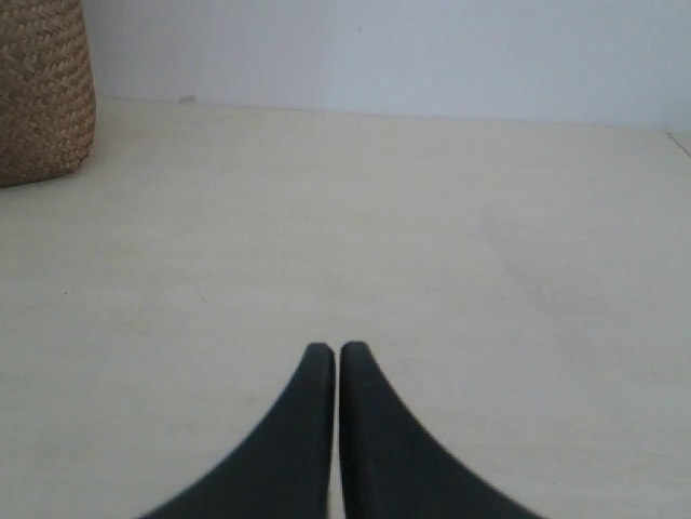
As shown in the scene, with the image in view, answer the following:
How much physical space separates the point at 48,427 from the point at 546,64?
585mm

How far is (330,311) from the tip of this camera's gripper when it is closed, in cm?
25.3

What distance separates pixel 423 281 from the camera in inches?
15.82

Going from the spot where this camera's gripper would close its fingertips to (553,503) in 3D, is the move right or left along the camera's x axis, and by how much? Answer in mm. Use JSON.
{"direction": "right", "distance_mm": 104}

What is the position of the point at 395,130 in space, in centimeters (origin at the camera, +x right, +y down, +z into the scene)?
(6.1, -12.6, 62.6)

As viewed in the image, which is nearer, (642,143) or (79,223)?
(79,223)

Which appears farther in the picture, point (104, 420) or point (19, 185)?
point (19, 185)

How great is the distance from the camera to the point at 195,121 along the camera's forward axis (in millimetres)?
629

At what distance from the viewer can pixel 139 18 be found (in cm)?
61.1

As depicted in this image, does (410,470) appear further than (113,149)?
No

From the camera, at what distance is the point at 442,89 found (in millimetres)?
636

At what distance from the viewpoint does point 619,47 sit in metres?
0.591

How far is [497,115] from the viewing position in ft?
2.135

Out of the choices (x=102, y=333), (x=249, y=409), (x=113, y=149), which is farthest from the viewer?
(x=113, y=149)

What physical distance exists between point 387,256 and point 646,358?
0.621ft

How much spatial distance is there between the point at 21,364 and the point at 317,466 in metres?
0.323

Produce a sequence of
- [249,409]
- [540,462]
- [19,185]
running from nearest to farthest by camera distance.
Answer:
[540,462] < [249,409] < [19,185]

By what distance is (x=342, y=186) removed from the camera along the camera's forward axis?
0.515 metres

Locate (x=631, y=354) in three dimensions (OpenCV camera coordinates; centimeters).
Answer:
(18.6, 7.5, 34.8)

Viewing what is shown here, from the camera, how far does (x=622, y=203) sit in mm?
504

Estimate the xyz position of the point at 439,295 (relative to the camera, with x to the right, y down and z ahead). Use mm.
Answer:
(70, 42, 389)

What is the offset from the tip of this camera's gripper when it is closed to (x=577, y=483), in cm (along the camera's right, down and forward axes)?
(12.0, 9.3, 15.4)

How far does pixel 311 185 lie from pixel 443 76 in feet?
0.755

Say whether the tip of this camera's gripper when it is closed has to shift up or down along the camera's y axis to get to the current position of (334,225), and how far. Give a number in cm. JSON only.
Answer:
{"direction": "up", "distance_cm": 4.3}

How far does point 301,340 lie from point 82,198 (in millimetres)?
267

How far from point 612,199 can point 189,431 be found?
0.428m

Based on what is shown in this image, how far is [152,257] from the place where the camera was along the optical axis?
415mm
